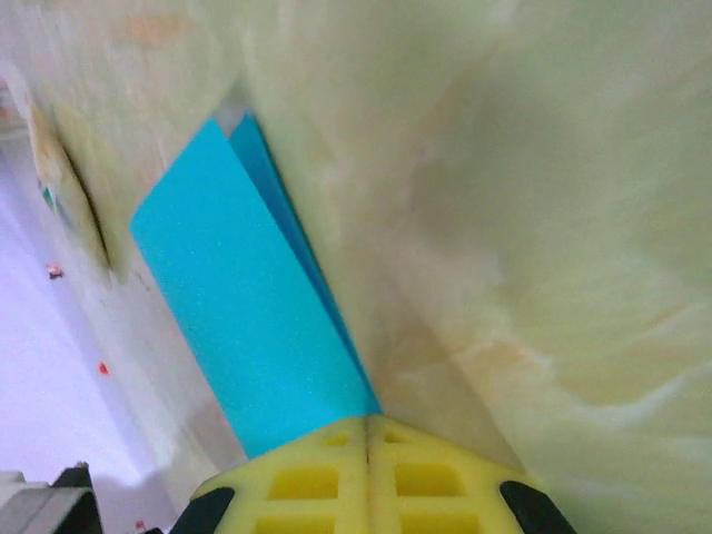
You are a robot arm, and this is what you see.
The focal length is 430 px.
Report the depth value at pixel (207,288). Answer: I'd estimate 129 millimetres.
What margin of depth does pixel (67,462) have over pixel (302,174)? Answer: Around 562 millimetres deeper.
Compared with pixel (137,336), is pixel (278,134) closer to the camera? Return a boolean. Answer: True
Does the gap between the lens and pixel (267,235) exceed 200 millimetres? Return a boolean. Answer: False
